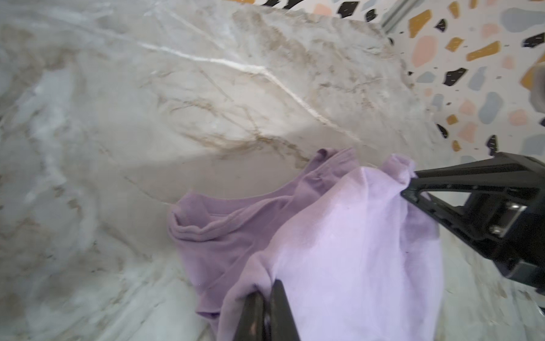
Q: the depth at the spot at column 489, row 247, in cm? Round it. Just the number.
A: 16
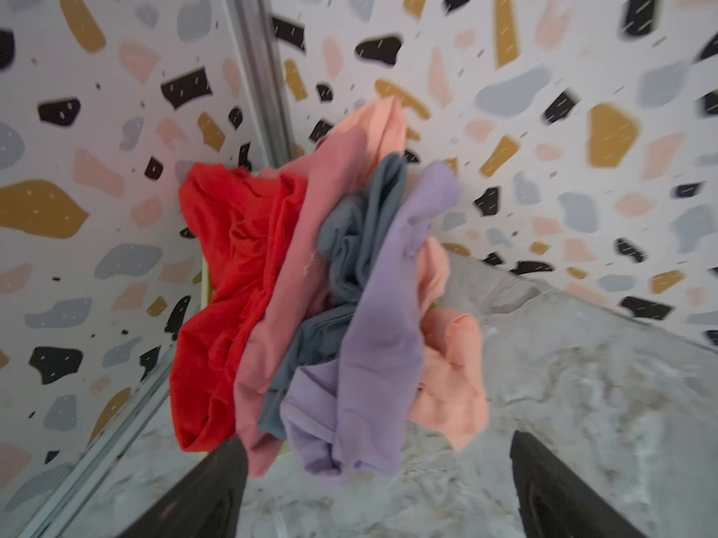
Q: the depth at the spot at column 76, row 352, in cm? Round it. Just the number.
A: 30
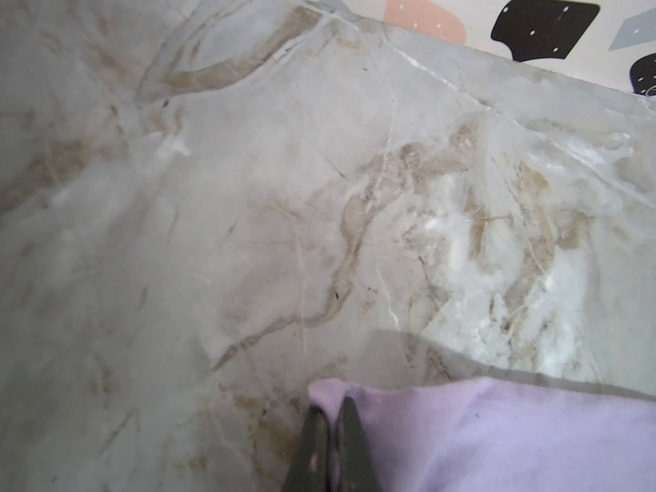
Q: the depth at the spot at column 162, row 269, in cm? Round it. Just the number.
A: 10
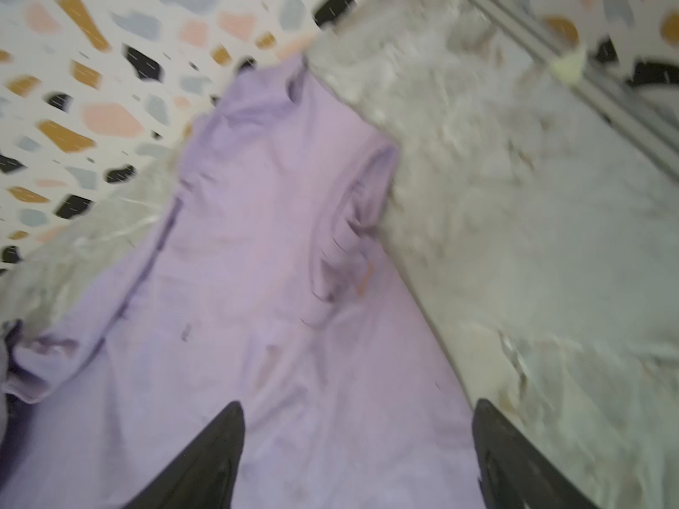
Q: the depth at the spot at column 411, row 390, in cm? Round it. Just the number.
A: 20
